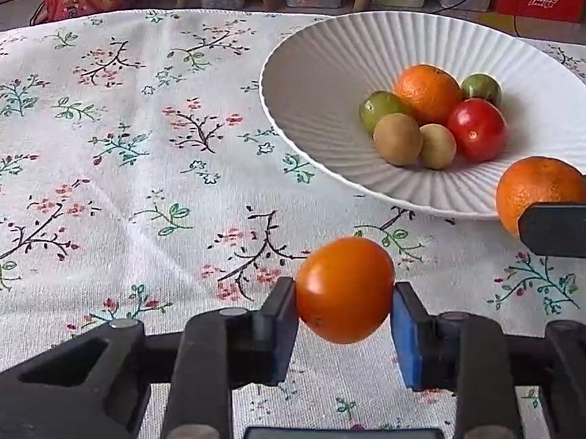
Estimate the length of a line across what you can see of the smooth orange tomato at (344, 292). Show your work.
Actual span ≈ 3.3 cm
Endpoints: (344, 237), (344, 344)
Span in pixels = 344 − 237 = 107 px
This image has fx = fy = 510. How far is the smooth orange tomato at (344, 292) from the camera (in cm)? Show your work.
Distance = focal length × actual span / span in pixels = 510 × 3.3 / 107 = 15.7 cm
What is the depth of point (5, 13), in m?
1.173
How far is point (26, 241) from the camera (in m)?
0.223
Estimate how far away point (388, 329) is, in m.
0.214
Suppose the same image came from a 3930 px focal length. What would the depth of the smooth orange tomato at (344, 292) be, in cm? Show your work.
Distance = focal length × actual span / span in pixels = 3930 × 3.3 / 107 = 121.2 cm
